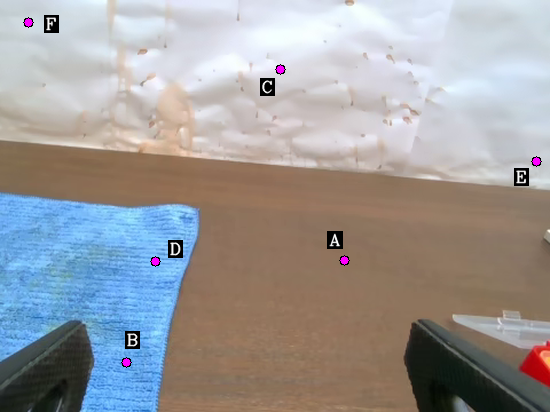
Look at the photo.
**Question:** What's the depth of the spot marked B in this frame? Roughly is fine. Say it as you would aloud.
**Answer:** Eleven inches

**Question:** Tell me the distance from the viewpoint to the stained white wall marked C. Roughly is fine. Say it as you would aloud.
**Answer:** Twenty-two inches

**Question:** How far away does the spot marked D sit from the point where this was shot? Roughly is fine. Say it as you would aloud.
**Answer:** Fifteen inches

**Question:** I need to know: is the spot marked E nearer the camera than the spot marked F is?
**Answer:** No

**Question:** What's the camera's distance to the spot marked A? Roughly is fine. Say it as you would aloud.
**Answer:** Seventeen inches

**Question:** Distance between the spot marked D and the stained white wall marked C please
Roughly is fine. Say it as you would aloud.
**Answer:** Fourteen inches

